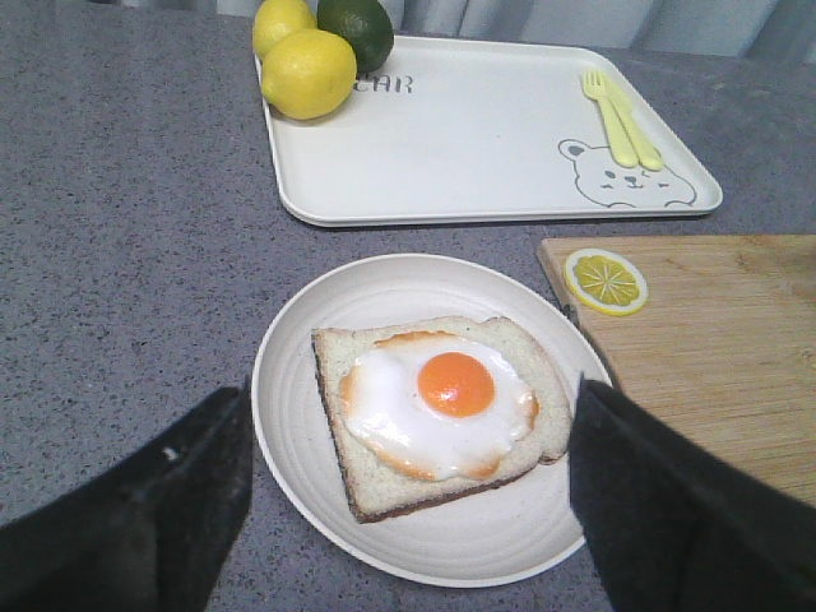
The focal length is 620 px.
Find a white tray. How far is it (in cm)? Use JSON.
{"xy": [466, 130], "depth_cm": 55.3}
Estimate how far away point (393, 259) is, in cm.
39.3
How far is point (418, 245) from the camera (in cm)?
44.3
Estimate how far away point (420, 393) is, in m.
0.329
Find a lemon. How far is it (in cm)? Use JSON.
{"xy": [602, 277], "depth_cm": 43.2}
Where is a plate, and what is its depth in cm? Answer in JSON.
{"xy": [500, 536], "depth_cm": 30.9}
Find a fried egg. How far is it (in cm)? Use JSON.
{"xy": [435, 400], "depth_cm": 32.6}
